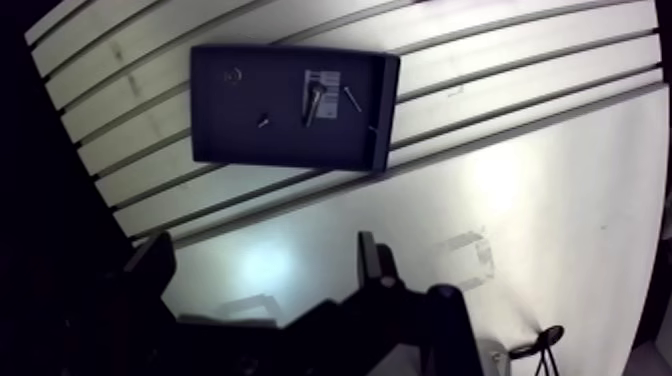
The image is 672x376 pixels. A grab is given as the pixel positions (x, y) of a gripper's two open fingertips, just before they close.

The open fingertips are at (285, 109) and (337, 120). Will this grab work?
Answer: Yes

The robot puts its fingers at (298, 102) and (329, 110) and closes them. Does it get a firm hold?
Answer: Yes

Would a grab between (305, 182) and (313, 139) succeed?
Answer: Yes

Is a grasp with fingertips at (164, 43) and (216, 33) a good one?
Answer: No

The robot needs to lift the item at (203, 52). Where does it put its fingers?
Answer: [[288, 170], [289, 149]]

